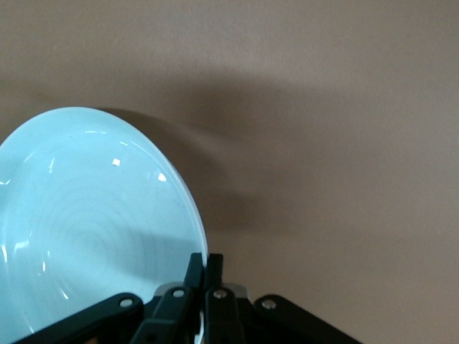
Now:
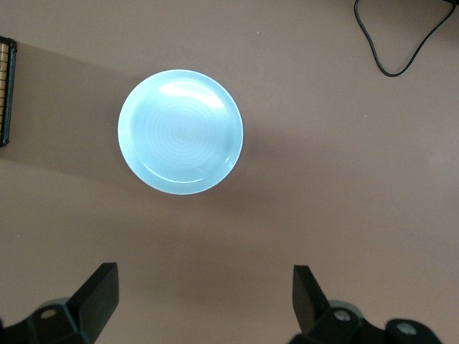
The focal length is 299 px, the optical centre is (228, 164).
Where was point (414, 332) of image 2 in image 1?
on the gripper
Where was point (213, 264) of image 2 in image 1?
out of view
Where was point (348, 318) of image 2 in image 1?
on the gripper
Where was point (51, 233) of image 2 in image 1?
out of view
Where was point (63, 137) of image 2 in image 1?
out of view
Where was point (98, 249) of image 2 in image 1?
out of view
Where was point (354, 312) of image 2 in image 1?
on the gripper
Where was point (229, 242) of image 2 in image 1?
out of view
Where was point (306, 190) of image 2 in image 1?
[348, 284]
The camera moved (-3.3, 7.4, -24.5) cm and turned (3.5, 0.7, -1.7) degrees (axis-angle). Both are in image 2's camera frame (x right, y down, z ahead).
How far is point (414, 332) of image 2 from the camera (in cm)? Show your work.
Same point in image 1: it moves with the camera, so can't triangulate
Estimated depth ≈ 9.3 cm
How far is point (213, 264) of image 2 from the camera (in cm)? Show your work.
Same point in image 1: out of view, so can't triangulate
Estimated depth ≈ 50.6 cm
